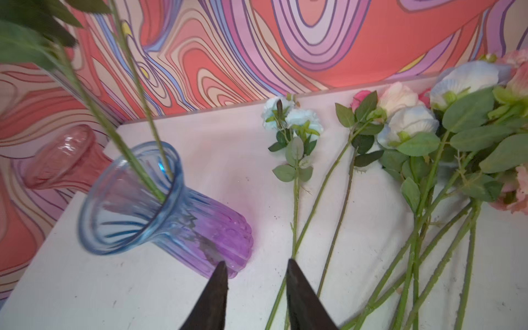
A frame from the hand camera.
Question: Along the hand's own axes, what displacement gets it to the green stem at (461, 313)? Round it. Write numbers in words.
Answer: right twenty-three centimetres, down fourteen centimetres, forward five centimetres

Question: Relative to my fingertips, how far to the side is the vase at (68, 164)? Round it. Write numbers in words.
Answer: left twenty-three centimetres

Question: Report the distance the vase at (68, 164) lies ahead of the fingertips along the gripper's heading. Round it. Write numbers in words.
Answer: fifteen centimetres

